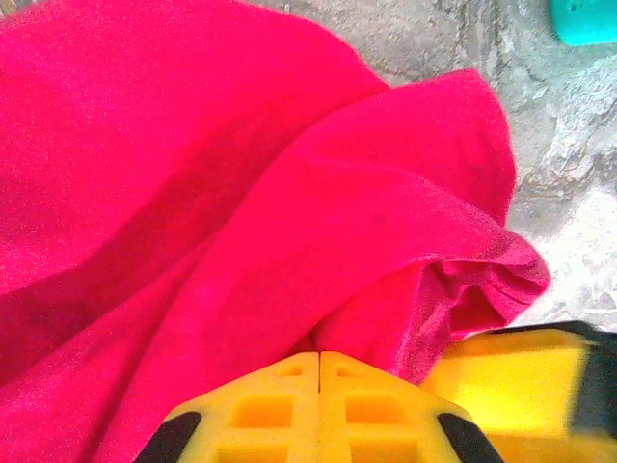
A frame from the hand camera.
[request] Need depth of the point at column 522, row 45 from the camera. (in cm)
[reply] 22.3 centimeters or so.
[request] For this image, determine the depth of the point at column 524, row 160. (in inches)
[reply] It's about 9.1 inches away.
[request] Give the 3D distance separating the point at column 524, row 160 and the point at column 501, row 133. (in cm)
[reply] 4.8 centimeters
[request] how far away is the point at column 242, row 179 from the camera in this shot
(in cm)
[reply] Its depth is about 14.6 centimeters.
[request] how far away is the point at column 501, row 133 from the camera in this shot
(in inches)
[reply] It's 7.8 inches away.
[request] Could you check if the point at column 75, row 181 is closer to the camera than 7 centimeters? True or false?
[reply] false
